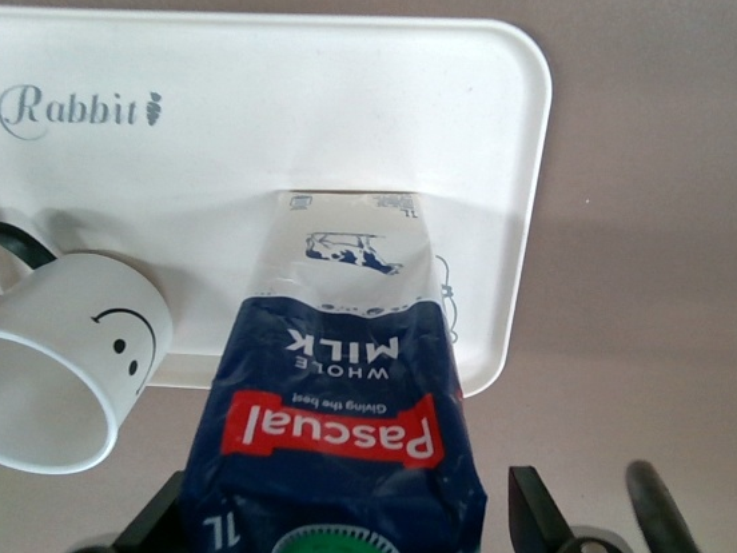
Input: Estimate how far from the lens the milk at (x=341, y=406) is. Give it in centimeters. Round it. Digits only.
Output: 14
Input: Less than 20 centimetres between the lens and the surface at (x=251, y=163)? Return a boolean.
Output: false
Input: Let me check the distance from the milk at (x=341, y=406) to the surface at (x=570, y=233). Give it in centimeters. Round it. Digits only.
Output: 20
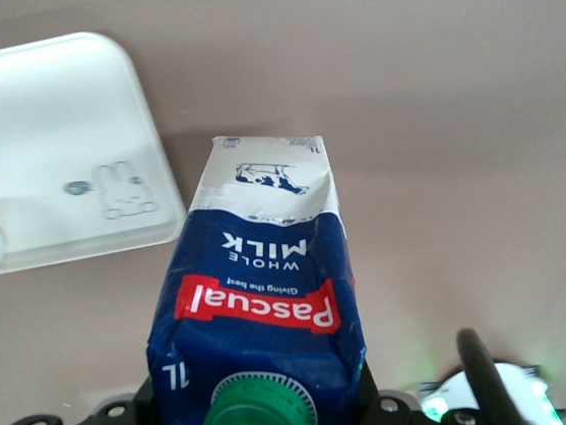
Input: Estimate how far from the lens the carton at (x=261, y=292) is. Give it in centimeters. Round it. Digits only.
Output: 14
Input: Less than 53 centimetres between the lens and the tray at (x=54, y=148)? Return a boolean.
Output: true
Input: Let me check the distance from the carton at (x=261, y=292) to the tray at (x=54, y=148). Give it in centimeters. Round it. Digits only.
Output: 36
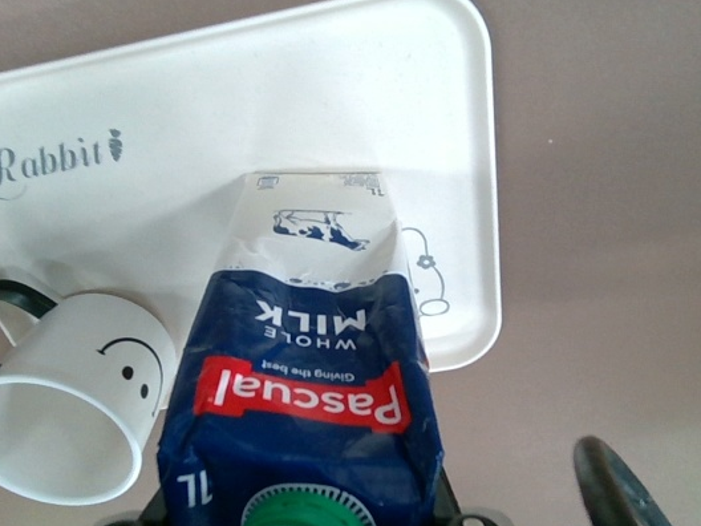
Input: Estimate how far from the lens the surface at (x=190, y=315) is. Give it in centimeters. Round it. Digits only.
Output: 32
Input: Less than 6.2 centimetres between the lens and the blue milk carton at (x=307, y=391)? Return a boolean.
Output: false
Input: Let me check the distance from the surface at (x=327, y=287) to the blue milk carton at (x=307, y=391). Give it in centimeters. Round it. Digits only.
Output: 5
